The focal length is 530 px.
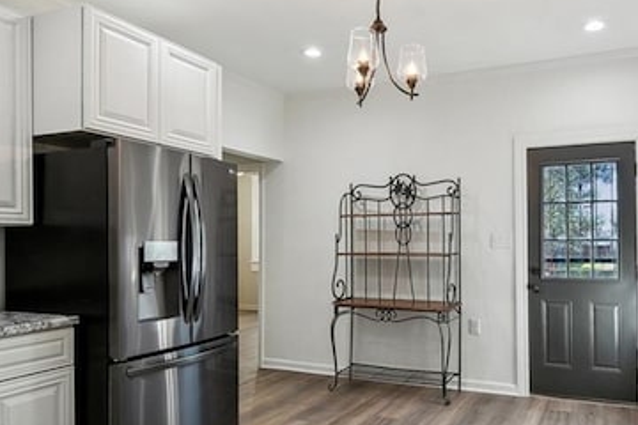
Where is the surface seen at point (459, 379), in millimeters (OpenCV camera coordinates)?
(1209, 1433, 4361)

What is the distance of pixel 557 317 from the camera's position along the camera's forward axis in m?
4.05

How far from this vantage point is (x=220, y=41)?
413 cm

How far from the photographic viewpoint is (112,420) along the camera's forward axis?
262 centimetres

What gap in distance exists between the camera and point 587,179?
403 centimetres

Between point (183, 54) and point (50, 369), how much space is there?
1925mm

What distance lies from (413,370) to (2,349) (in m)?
3.17

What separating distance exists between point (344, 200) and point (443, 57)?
5.21 feet

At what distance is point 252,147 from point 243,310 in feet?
16.8

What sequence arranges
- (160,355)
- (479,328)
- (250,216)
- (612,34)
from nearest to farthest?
(160,355)
(612,34)
(479,328)
(250,216)

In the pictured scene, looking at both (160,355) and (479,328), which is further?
(479,328)

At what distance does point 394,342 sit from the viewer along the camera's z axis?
15.5 feet

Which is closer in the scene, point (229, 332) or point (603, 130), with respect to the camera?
point (229, 332)

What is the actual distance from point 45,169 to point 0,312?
2.61 ft

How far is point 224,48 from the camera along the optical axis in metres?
4.27

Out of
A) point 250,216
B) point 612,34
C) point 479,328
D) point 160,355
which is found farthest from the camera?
point 250,216

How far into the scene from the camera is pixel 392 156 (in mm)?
4863

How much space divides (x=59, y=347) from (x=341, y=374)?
2.81 meters

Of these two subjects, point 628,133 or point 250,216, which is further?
point 250,216

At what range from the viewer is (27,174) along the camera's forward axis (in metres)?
2.95

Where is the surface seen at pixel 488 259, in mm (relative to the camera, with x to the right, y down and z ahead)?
(1436, 399, 4351)

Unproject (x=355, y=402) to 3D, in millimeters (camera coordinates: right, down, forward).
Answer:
(297, 1515, 4132)

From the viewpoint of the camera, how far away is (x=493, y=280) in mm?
4317
